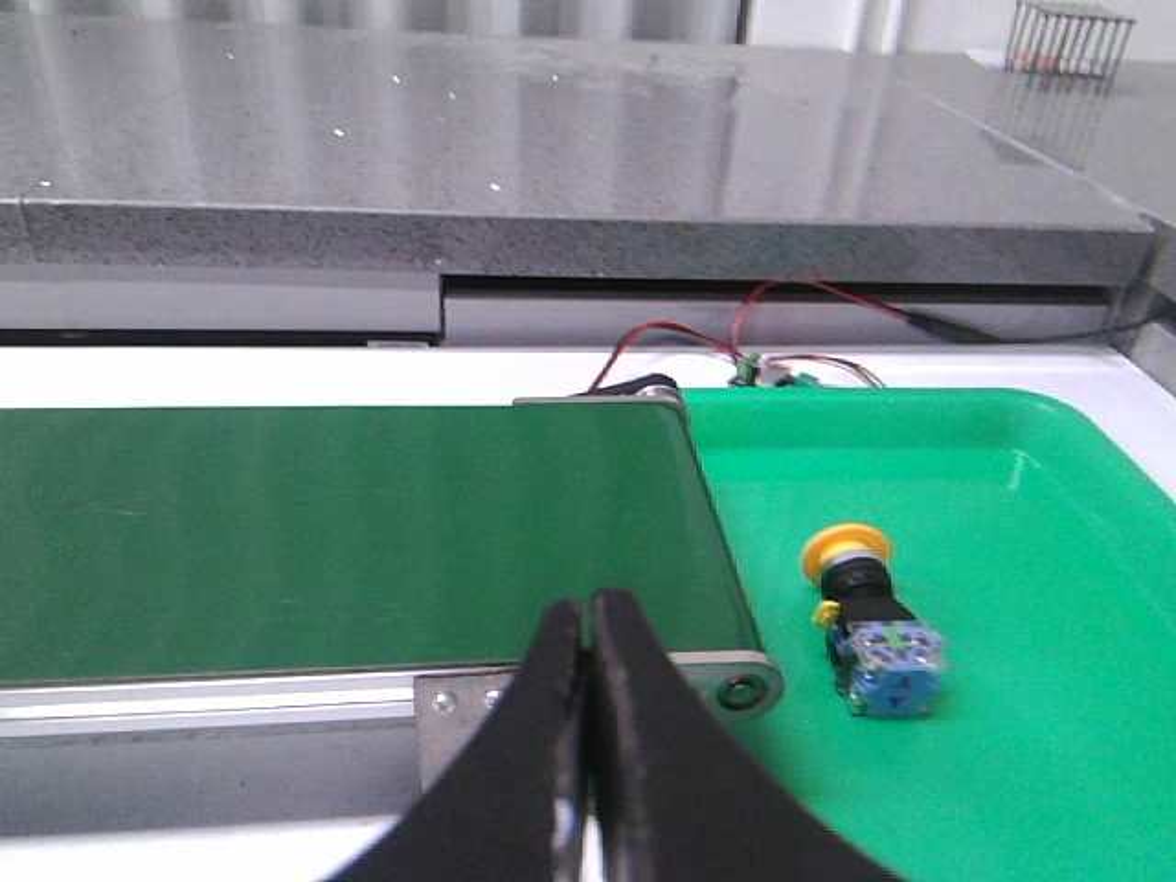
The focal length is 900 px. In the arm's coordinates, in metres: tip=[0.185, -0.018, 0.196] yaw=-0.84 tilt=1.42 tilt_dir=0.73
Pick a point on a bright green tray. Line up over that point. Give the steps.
Bright green tray: pixel (1035, 541)
Going straight down, the gripper lands: below the image
Offset right in the image ≈ 0.212 m
Offset up in the image ≈ 0.272 m
Image right, in the arm's axes = (cos(yaw), sin(yaw)) = (cos(-0.84), sin(-0.84)) = (0.667, -0.745)
Image up, in the arm's axes = (-sin(yaw), cos(yaw)) = (0.745, 0.667)
Move = offset right * image right + offset up * image up = 0.212 * (0.667, -0.745) + 0.272 * (0.745, 0.667) = (0.344, 0.023) m
New position = tip + move = (0.185, -0.018) + (0.344, 0.023) = (0.529, 0.005) m
Length of the move = sqrt(0.344^2 + 0.023^2) = 0.345 m
Already lined up (within 0.02 m)? 0.345 >= 0.02, so no
